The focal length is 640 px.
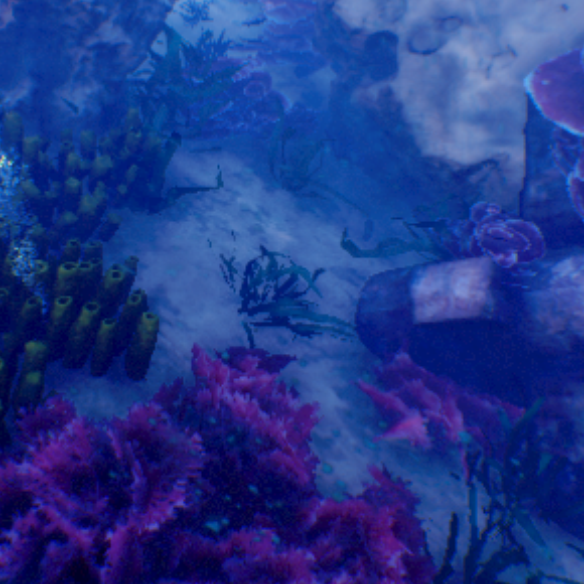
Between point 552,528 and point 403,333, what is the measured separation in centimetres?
205

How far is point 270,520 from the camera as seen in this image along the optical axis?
4284mm

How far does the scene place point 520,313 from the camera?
5847 mm

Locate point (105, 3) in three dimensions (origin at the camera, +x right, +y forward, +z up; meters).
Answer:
(-2.16, 7.03, 3.35)

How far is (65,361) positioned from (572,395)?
13.6 feet

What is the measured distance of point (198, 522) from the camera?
4221 mm

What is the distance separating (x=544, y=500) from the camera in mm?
5685

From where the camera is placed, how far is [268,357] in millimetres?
5882

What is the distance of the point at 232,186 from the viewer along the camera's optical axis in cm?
805

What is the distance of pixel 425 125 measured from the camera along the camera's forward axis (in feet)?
24.2

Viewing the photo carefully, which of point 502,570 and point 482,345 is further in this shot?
point 482,345

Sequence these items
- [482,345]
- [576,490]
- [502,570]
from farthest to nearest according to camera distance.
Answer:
[482,345]
[576,490]
[502,570]

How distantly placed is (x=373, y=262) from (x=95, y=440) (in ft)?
16.6

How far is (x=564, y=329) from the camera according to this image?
564 centimetres

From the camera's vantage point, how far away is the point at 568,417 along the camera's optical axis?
5.64m

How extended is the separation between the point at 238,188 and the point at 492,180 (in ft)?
9.87

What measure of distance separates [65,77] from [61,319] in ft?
14.1

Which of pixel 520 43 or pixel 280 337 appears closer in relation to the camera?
pixel 280 337

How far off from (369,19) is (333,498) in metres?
5.94

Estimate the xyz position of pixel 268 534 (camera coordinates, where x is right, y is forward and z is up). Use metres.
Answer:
(-0.16, 4.00, -1.44)

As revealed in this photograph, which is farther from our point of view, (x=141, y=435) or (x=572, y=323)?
(x=572, y=323)

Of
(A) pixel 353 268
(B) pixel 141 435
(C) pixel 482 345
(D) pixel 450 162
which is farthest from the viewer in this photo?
(A) pixel 353 268

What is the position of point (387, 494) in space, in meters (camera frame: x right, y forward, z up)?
(0.70, 5.16, -1.52)
